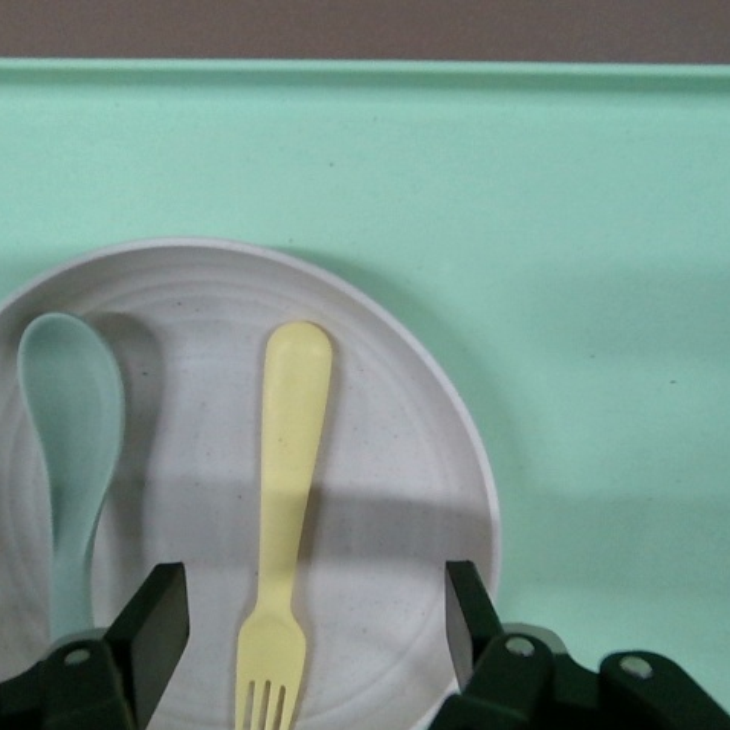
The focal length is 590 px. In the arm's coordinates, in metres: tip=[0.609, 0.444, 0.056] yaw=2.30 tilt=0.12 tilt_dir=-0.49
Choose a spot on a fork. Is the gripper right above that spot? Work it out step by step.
Fork: pixel (271, 645)
Spot straight below the gripper: (339, 513)
Gap right in the picture ~ -0.026 m
Gap up in the picture ~ -0.050 m
Picture right, in the arm's axes = (cos(yaw), sin(yaw)) = (cos(2.30), sin(2.30)) = (-0.666, 0.746)
Picture up, in the arm's axes = (-sin(yaw), cos(yaw)) = (-0.746, -0.666)
Move = gap right * picture right + gap up * picture up = -0.026 * (-0.666, 0.746) + (-0.050) * (-0.746, -0.666) = (0.055, 0.014) m
New position = tip + move = (0.609, 0.444) + (0.055, 0.014) = (0.664, 0.458) m
Distance to move = sqrt(0.055**2 + 0.014**2) = 0.057 m
Lined up (within 0.02 m)? 0.057 >= 0.02, so no
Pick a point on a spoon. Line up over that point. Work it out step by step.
Spoon: pixel (71, 382)
Spot straight below the gripper: (339, 513)
Gap right in the picture ~ -0.091 m
Gap up in the picture ~ 0.050 m
Picture right, in the arm's axes = (cos(yaw), sin(yaw)) = (cos(2.30), sin(2.30)) = (-0.666, 0.746)
Picture up, in the arm's axes = (-sin(yaw), cos(yaw)) = (-0.746, -0.666)
Move = gap right * picture right + gap up * picture up = -0.091 * (-0.666, 0.746) + 0.050 * (-0.746, -0.666) = (0.023, -0.101) m
New position = tip + move = (0.609, 0.444) + (0.023, -0.101) = (0.632, 0.343) m
Distance to move = sqrt(0.023**2 + (-0.101)**2) = 0.104 m
Lined up already (within 0.02 m)? 0.104 >= 0.02, so no
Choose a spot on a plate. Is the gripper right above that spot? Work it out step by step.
Plate: pixel (187, 312)
Spot straight below the gripper: (339, 513)
Gap right in the picture ~ -0.052 m
Gap up in the picture ~ 0.073 m
Picture right, in the arm's axes = (cos(yaw), sin(yaw)) = (cos(2.30), sin(2.30)) = (-0.666, 0.746)
Picture up, in the arm's axes = (-sin(yaw), cos(yaw)) = (-0.746, -0.666)
Move = gap right * picture right + gap up * picture up = -0.052 * (-0.666, 0.746) + 0.073 * (-0.746, -0.666) = (-0.020, -0.087) m
New position = tip + move = (0.609, 0.444) + (-0.020, -0.087) = (0.589, 0.357) m
Distance to move = sqrt((-0.020)**2 + (-0.087)**2) = 0.089 m
Lined up (within 0.02 m)? 0.089 >= 0.02, so no
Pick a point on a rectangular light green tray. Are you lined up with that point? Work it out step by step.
Rectangular light green tray: pixel (604, 240)
Spot straight below the gripper: (339, 513)
Gap right in the picture ~ 0.088 m
Gap up in the picture ~ 0.094 m
Picture right, in the arm's axes = (cos(yaw), sin(yaw)) = (cos(2.30), sin(2.30)) = (-0.666, 0.746)
Picture up, in the arm's axes = (-sin(yaw), cos(yaw)) = (-0.746, -0.666)
Move = gap right * picture right + gap up * picture up = 0.088 * (-0.666, 0.746) + 0.094 * (-0.746, -0.666) = (-0.129, 0.003) m
New position = tip + move = (0.609, 0.444) + (-0.129, 0.003) = (0.480, 0.447) m
Distance to move = sqrt((-0.129)**2 + 0.003**2) = 0.129 m
Lined up (within 0.02 m)? 0.129 >= 0.02, so no
